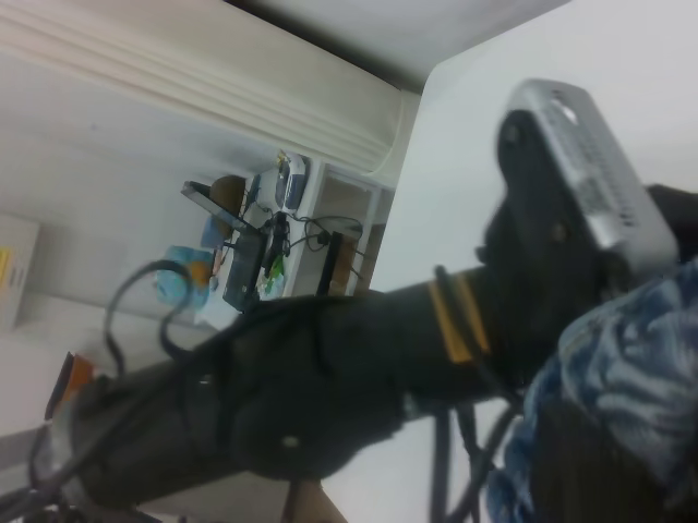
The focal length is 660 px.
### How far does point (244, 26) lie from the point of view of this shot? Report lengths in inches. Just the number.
33.6

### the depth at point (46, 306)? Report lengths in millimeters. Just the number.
2966

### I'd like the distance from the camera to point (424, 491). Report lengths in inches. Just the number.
25.9

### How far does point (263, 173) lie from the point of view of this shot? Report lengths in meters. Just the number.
2.406

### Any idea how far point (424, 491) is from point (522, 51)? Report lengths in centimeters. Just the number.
46.2

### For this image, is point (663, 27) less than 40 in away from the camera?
yes

